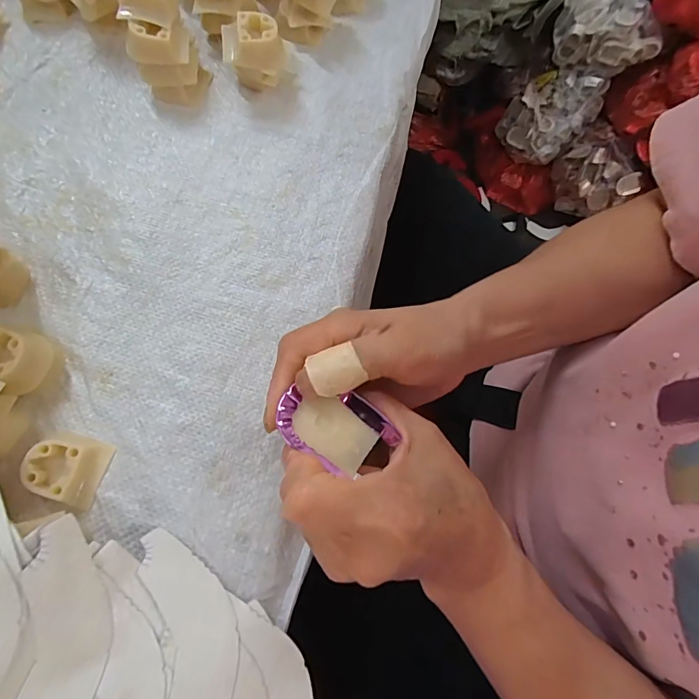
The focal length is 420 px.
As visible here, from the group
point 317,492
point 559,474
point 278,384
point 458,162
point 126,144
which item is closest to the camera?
point 317,492

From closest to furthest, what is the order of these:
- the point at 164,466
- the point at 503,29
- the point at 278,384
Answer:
1. the point at 278,384
2. the point at 164,466
3. the point at 503,29

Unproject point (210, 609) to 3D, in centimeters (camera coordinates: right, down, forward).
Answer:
(-7.3, 13.4, 21.7)

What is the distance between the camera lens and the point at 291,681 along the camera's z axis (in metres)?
0.228

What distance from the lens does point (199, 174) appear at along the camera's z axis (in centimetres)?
31.0

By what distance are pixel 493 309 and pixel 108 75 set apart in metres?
0.360

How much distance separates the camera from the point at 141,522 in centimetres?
23.7

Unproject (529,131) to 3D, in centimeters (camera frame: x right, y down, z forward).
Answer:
(42.3, -52.2, 103.8)

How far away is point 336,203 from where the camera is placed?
1.028ft

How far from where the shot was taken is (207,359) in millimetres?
269

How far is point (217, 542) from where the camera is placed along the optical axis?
0.780 ft

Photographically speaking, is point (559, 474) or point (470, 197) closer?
point (559, 474)

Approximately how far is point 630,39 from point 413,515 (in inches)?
45.87

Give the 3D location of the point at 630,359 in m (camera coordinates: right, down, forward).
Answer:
(0.152, 0.004, 0.247)

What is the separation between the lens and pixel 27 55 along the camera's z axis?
330mm

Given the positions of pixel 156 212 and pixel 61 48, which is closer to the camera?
pixel 156 212

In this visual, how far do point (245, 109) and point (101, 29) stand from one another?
153mm

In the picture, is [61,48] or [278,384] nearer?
[278,384]

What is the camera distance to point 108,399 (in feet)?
0.840

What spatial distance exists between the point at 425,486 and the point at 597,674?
124 mm

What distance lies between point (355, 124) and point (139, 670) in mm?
376

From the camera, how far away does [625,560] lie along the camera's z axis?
0.227 m

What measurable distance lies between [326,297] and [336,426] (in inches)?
4.61
